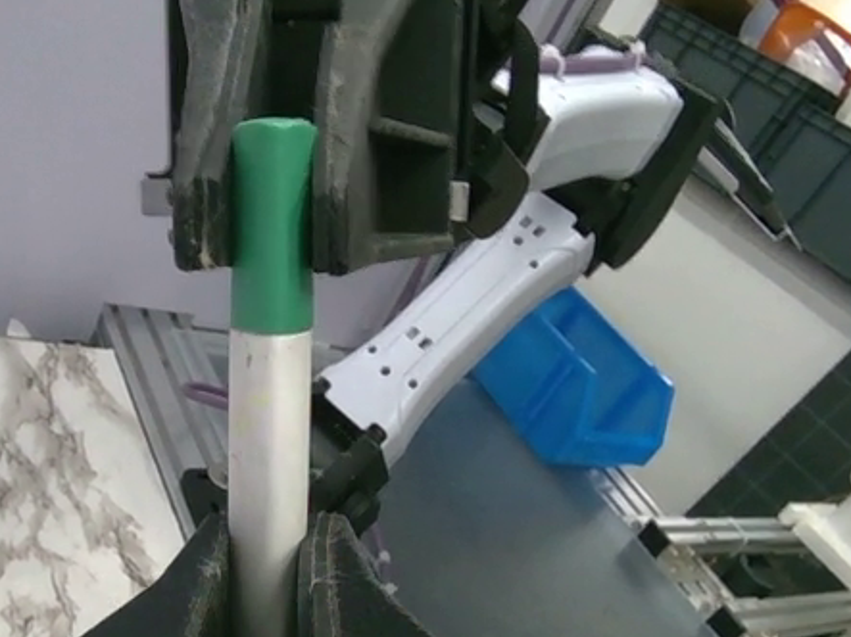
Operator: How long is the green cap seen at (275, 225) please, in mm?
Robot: 31 mm
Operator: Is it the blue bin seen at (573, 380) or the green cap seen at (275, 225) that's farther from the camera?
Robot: The blue bin
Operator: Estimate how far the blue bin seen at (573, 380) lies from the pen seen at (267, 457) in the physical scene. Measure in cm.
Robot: 77.5 cm
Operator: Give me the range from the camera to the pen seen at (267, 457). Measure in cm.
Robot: 12.4 cm
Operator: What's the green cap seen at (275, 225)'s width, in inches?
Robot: 0.4 in
